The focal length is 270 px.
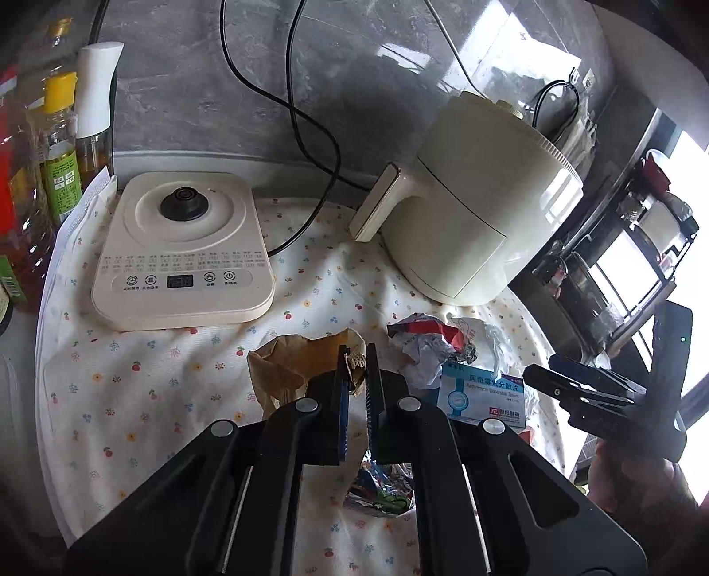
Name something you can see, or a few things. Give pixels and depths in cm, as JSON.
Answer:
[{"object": "crumpled brown paper", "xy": [292, 363], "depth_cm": 13.1}, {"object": "foil snack wrapper", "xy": [377, 491], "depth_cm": 14.6}]

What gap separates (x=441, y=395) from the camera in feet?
0.760

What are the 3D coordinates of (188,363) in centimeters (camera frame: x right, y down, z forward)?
(-12.5, 6.0, 17.3)

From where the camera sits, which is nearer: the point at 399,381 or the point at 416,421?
the point at 416,421

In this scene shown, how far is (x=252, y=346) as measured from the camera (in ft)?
0.676

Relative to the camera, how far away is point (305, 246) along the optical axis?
1.052 feet

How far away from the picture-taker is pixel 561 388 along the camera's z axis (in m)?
0.150

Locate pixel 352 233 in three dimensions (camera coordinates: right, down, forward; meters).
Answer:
(-0.003, -0.064, 0.341)

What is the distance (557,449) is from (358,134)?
1.821 feet

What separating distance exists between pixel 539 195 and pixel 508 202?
1.62 inches

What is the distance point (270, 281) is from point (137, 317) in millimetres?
121

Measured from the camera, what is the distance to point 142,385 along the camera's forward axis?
5.57 inches

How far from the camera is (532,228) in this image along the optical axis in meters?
0.269

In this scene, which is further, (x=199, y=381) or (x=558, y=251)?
(x=558, y=251)

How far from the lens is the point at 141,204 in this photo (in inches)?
8.71

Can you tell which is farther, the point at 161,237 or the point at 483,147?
the point at 483,147

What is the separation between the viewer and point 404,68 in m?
0.300

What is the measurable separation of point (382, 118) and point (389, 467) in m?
0.434
